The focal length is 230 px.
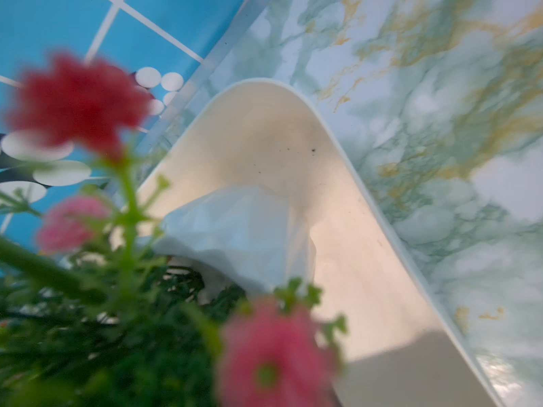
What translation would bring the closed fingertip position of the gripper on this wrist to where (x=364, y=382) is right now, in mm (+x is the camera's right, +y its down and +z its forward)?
(72, 84, 85)

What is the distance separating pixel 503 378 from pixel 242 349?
18.8 centimetres

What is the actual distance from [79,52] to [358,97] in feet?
0.794

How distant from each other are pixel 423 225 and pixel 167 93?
0.292m

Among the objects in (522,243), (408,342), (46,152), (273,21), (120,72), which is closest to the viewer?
(522,243)

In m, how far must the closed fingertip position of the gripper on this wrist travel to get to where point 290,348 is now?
0.022

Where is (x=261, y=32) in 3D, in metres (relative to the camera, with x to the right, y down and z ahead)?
(-0.009, -0.144, 0.202)

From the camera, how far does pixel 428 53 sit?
151mm

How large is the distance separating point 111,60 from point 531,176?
1.118ft

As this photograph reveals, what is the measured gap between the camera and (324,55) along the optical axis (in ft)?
0.590

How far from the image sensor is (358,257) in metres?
0.177

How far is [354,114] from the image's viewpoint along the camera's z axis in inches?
6.82

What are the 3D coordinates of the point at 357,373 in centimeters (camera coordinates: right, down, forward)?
(6.9, 12.7, 18.3)

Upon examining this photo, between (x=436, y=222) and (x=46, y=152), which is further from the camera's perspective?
(x=46, y=152)

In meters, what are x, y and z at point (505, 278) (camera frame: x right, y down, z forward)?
(0.148, 0.045, 0.142)

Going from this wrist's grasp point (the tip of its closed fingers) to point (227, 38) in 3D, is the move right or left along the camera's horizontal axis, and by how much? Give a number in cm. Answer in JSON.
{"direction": "left", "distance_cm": 4.5}

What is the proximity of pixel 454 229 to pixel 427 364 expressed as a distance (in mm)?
93

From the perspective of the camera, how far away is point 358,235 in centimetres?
17.6

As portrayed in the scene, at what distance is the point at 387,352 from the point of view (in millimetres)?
173

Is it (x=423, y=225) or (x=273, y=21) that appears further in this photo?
(x=273, y=21)

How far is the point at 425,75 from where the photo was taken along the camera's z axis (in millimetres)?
152

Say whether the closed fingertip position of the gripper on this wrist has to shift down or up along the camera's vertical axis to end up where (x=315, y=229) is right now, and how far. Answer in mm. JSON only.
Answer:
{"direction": "up", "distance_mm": 29}

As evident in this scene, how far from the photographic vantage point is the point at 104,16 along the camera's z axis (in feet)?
0.616

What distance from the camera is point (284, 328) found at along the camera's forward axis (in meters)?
0.080

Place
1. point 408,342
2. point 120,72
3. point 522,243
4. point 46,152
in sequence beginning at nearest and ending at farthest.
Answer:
point 522,243
point 408,342
point 120,72
point 46,152

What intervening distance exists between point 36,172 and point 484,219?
448 millimetres
